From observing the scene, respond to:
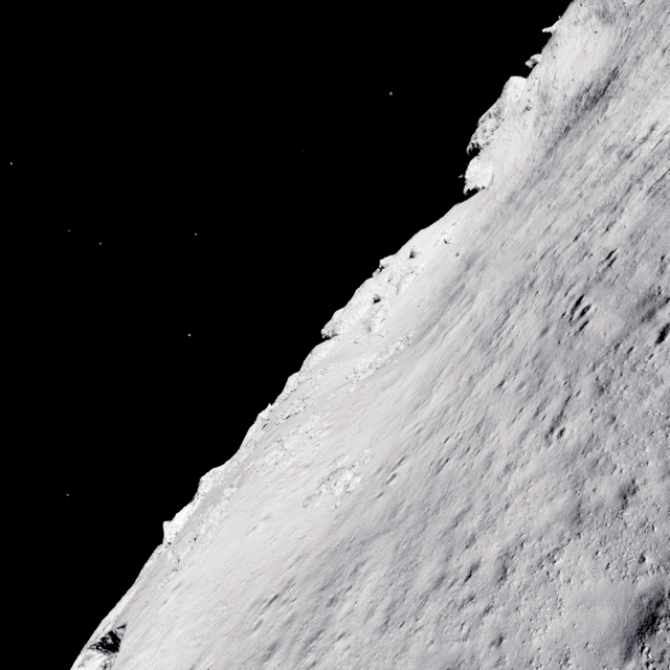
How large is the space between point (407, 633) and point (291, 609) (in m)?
7.66

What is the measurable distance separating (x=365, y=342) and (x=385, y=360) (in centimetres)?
1824

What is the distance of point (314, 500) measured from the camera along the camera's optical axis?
21.1 meters

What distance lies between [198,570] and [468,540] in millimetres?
23782

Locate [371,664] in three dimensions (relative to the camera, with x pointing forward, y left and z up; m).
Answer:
(8.98, -0.97, -8.82)

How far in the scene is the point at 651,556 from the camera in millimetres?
5730

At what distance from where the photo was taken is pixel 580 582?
636 centimetres

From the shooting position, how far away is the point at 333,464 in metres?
23.7

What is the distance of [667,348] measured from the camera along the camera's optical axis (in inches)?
344

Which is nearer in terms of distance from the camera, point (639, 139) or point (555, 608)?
point (555, 608)

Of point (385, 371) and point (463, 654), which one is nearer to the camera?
point (463, 654)

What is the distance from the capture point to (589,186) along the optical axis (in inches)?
1090

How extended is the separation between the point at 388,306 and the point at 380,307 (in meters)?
1.84

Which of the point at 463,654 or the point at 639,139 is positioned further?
the point at 639,139

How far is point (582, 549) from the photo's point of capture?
6.83 meters

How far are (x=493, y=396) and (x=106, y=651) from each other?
31.2 meters

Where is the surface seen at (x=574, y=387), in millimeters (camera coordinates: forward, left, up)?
(10797, -7710, -1704)

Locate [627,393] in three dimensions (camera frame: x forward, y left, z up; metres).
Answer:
(8.80, -7.68, -1.53)

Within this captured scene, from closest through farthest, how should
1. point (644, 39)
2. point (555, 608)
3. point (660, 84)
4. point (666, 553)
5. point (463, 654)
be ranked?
point (666, 553), point (555, 608), point (463, 654), point (660, 84), point (644, 39)

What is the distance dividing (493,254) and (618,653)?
39.0 metres

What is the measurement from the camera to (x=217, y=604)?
19.5 m

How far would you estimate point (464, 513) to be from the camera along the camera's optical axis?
10695mm

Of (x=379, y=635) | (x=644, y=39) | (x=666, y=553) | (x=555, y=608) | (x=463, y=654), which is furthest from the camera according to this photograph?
(x=644, y=39)
